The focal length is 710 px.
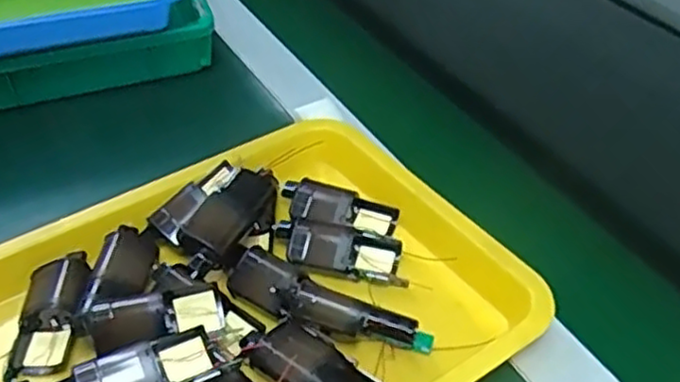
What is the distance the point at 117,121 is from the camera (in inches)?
27.76

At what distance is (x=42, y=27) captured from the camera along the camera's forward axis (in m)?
0.59

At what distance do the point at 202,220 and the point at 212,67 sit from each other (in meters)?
0.26

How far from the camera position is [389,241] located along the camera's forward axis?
20.09 inches

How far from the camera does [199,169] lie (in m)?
0.54

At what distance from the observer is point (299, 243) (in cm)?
49.3

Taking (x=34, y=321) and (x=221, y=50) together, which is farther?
(x=221, y=50)

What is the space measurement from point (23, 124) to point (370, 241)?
14.82 inches

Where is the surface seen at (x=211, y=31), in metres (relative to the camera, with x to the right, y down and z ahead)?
(-0.122, -0.151, 0.669)

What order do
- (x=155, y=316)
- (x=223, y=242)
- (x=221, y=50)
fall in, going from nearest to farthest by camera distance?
1. (x=155, y=316)
2. (x=223, y=242)
3. (x=221, y=50)

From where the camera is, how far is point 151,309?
1.399ft

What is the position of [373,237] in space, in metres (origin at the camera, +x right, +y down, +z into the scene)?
(0.024, 0.033, 0.509)

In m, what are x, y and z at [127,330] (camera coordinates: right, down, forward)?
(-0.128, 0.085, 0.426)

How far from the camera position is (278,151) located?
22.27 inches

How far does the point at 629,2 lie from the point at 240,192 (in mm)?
1064

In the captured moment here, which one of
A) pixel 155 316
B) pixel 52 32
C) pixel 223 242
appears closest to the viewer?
pixel 155 316

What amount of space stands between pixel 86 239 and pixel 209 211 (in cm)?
9.0

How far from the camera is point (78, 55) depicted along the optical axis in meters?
0.63

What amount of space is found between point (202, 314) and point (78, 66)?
12.49 inches

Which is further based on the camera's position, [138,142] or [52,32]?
[138,142]

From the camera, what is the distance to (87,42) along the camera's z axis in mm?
623

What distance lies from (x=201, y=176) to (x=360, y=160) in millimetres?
136
